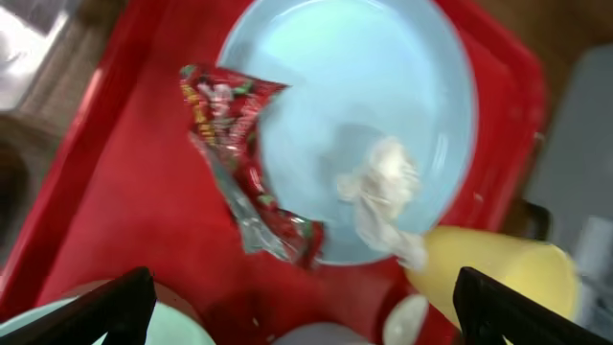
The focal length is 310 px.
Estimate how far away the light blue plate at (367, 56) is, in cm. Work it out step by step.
True span ≈ 15.6 cm
Edge pixels: (264, 152), (469, 67)
Apparent span = sqrt((469 - 264)^2 + (152 - 67)^2) = 222 px
Distance = focal length * true span / apparent span = 310 * 15.6 / 222 = 21.8 cm
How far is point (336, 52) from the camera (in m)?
0.20
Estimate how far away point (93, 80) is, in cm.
15.2
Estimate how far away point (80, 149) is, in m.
0.16
